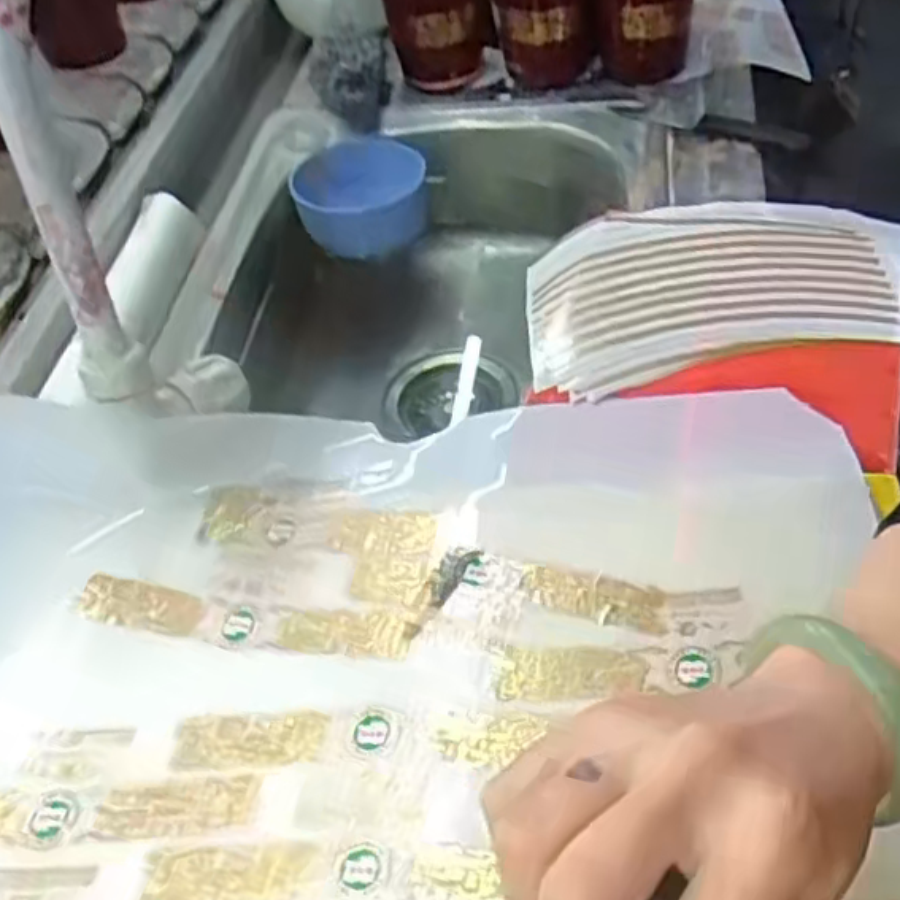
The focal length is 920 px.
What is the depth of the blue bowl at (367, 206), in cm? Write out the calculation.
Edges: (290, 194), (428, 195)
Physical size ≈ 11.6 cm
Size in pixels = √((428 - 290)² + (195 - 194)²) = 138 px
Depth = focal length × physical size / size in pixels = 920 × 11.6 / 138 = 77.3 cm
